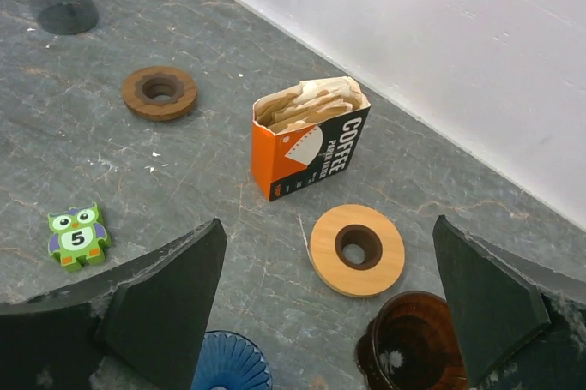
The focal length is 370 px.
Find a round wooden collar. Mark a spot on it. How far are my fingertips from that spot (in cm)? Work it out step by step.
Where the fingertips would meet: at (328, 227), depth ≈ 15.0 cm
Round wooden collar: at (156, 81), depth ≈ 53.9 cm
Forward = object depth - fingertip depth = 53.9 - 15.0 = 38.9 cm
Right of the fingertips ≈ -25.6 cm
Down from the fingertips ≈ -16.8 cm
Distance = √(forward² + right² + down²) = √(38.9² + (-25.6)² + (-16.8)²) = 49.5 cm
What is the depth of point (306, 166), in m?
0.477
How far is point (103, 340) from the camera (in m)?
0.071
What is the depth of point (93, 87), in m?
0.535
